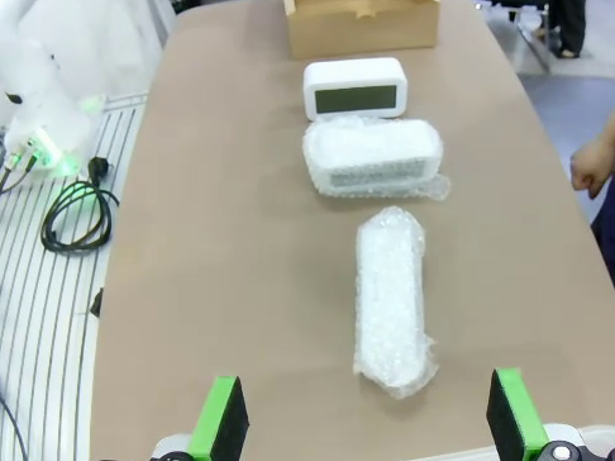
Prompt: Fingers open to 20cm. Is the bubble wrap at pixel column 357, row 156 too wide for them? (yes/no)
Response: No

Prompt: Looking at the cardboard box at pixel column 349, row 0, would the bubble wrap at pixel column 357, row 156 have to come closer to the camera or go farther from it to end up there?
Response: Farther

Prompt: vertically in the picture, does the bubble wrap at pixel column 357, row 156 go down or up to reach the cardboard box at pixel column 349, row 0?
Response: Up

